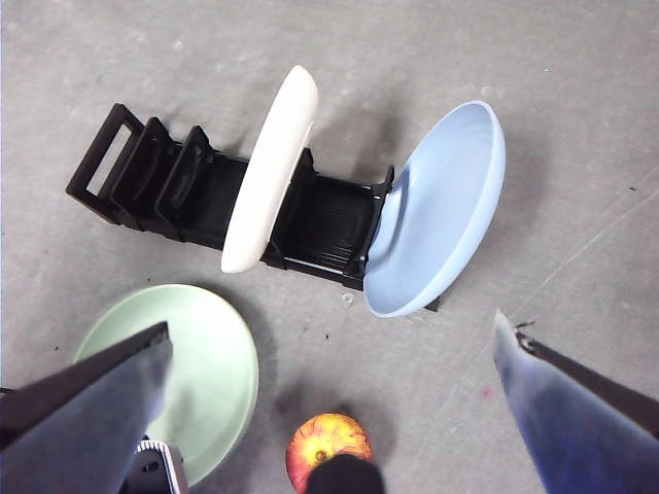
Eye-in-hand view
How long is the cream-white plate at [273, 170] from one end to the other, in centimeters? No need to be exact. Spell it out. -> Eighteen centimetres.
How far away does the apple sit from the point where this was shot, in centimeters? No need to be exact. Spell it out. -> Thirty-seven centimetres.
checking depth order, the cream-white plate at [273, 170] or the rack nearer the camera? -> The cream-white plate.
What's the camera's distance to the blue plate at [438, 206], in centimeters? No need to be exact. Spell it out. -> Forty-three centimetres.
